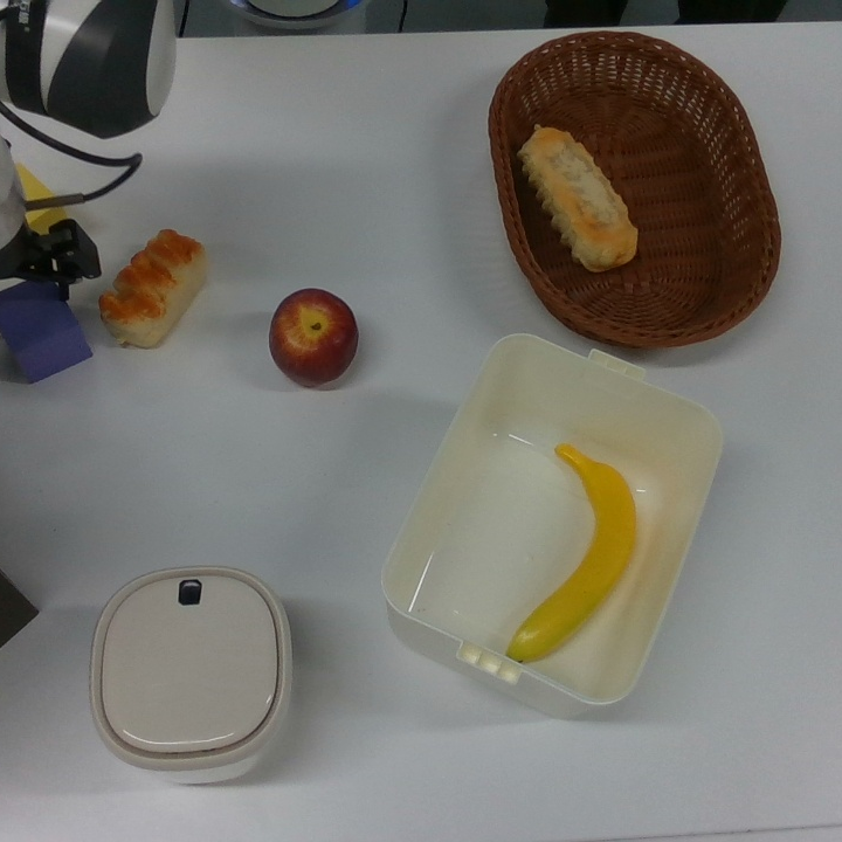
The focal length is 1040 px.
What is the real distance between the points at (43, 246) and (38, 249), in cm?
0.6
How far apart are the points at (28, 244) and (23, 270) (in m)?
0.043
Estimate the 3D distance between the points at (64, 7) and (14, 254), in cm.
20.6
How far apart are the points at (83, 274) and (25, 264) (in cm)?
5.0
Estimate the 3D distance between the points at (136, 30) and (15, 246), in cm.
20.5
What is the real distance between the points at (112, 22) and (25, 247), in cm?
21.2
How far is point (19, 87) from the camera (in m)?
0.642
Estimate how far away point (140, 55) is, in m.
0.631
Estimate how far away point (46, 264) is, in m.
0.835
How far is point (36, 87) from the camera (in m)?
0.639
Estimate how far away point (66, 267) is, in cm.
85.4
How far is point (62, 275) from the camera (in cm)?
84.8
